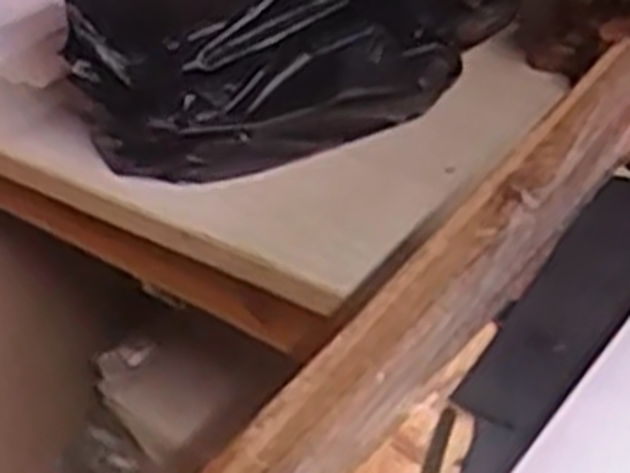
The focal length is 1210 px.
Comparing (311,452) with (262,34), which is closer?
(311,452)

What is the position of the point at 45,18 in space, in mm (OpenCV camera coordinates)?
(-291, -235, 1276)

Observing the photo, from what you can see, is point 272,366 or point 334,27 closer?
point 334,27

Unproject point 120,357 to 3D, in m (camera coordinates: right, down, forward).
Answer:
(-0.235, 0.147, 1.458)

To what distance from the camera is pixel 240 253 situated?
2.983 feet

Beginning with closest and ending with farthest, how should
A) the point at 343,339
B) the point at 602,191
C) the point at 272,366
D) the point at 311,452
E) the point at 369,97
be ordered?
1. the point at 311,452
2. the point at 343,339
3. the point at 602,191
4. the point at 369,97
5. the point at 272,366

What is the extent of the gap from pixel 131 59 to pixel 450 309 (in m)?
0.460

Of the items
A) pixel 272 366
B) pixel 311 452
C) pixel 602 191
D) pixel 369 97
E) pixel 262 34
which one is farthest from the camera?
pixel 272 366

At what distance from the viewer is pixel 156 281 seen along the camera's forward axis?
1.021 meters

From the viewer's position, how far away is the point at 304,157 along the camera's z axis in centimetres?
101.9

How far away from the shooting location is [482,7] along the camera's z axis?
1.189m

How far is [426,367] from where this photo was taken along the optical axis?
0.520 m

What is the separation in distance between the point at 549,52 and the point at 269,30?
1.325ft

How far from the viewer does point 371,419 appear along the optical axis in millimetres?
481

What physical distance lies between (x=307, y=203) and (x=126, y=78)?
0.177 meters

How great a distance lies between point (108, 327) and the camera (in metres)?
1.473

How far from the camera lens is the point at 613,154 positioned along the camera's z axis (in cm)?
67.6

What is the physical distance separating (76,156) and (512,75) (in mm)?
447

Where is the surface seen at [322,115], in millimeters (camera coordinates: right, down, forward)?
(6, -100, 996)

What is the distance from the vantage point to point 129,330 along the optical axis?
1461 millimetres

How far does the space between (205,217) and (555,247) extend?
0.394 meters

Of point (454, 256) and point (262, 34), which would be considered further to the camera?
point (262, 34)

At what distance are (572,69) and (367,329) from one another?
0.726 meters
